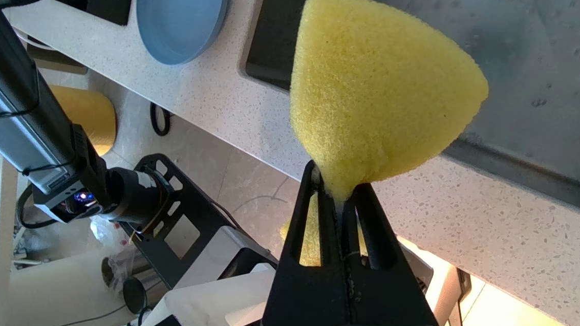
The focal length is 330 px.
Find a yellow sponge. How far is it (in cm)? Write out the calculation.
Position in the image: (390, 84)
Opposite edges: (291, 124), (442, 34)
Apparent size = √((442 - 291)² + (124 - 34)²) = 176 px
True size ≈ 4.9 cm
Depth = focal length × true size / apparent size = 330 × 4.9 / 176 = 9.2 cm
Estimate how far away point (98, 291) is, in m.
1.697
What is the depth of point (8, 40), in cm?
32.3
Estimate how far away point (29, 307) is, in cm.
136.9
